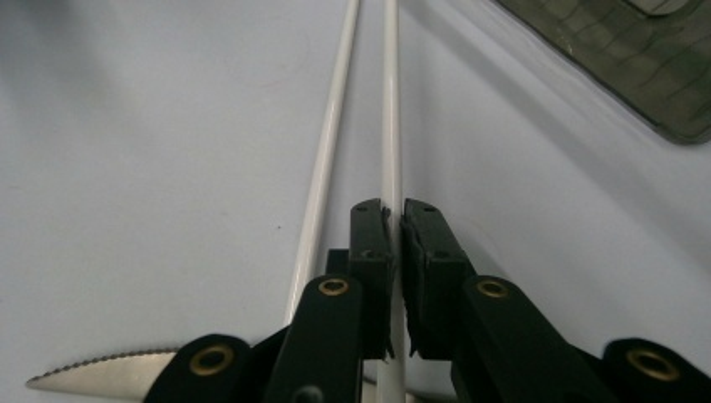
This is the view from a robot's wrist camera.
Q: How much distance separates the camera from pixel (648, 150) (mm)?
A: From the viewpoint of this photo, pixel (648, 150) is 130 millimetres away.
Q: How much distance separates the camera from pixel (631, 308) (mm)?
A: From the viewpoint of this photo, pixel (631, 308) is 113 millimetres away.
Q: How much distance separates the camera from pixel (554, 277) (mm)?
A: From the viewpoint of this photo, pixel (554, 277) is 119 millimetres away.
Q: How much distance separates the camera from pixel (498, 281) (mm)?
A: From the viewpoint of this photo, pixel (498, 281) is 69 millimetres away.
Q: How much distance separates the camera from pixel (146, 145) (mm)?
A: From the viewpoint of this photo, pixel (146, 145) is 154 millimetres away.
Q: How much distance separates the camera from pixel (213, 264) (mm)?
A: From the viewpoint of this photo, pixel (213, 264) is 132 millimetres away.
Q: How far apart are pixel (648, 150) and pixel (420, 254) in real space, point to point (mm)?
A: The 3D distance between pixel (648, 150) and pixel (420, 254) comes to 111 millimetres.
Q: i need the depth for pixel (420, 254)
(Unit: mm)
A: The camera sees pixel (420, 254) at a depth of 76 millimetres.
